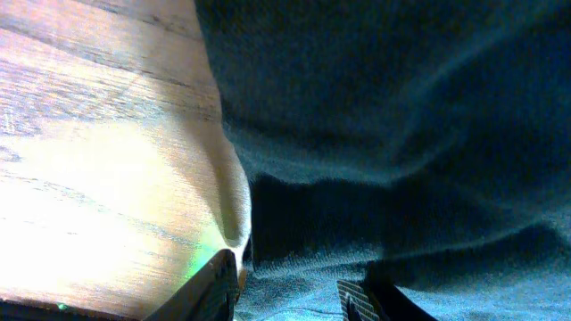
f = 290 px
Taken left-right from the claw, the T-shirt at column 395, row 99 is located 20 millimeters to the right.
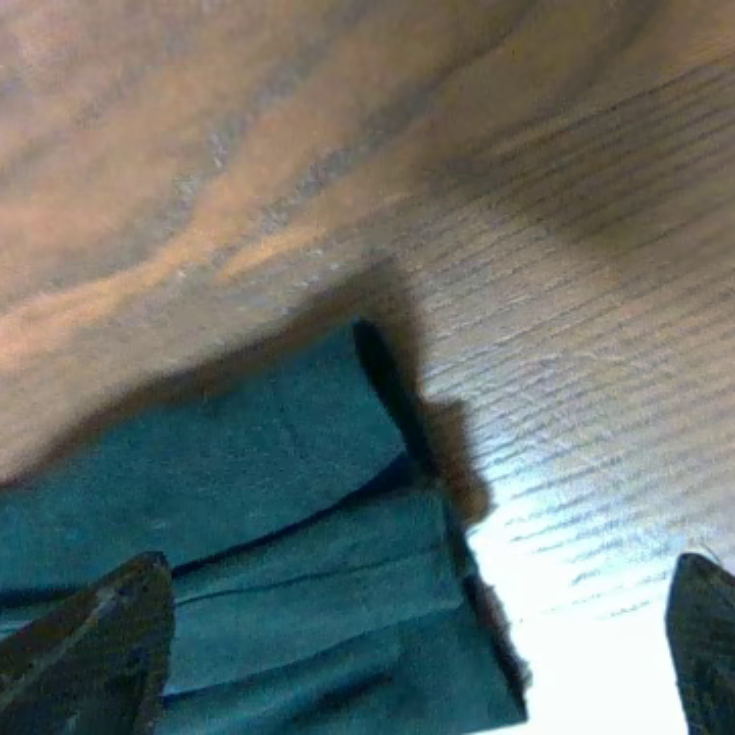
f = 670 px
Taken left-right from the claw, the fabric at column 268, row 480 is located 41 millimeters to the left.
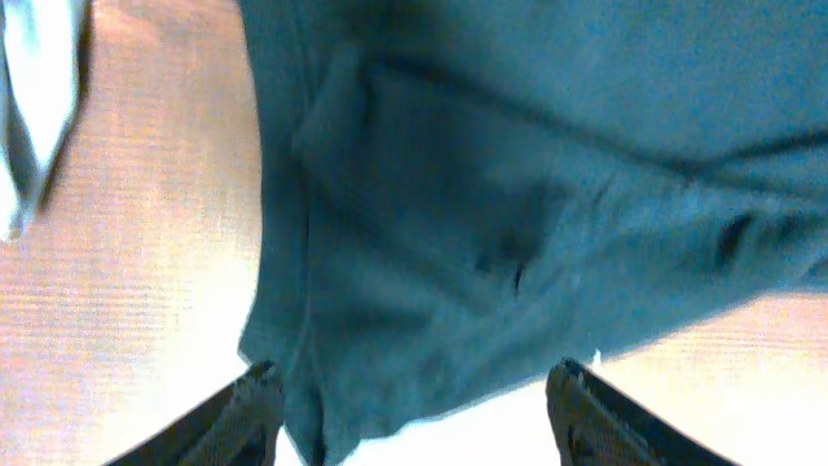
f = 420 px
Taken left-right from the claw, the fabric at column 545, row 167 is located 56 millimeters to the right.
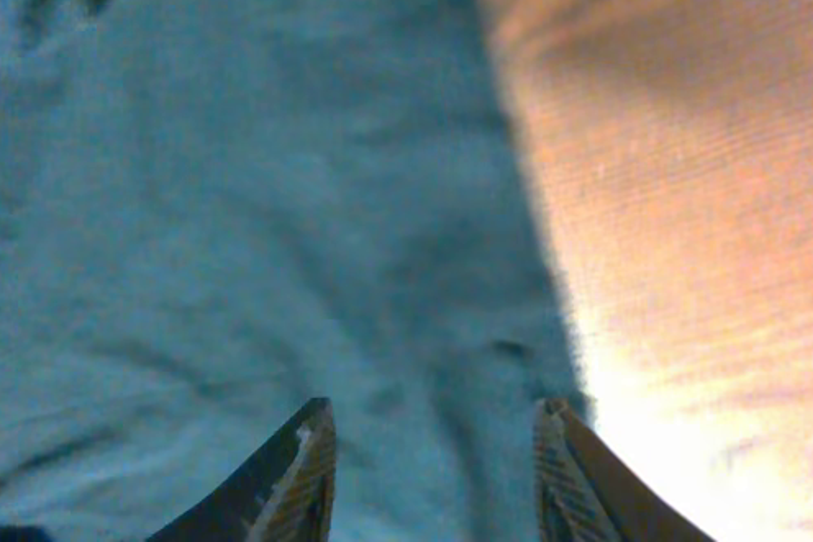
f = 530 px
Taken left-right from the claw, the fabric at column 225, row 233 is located 98 millimeters to the left.
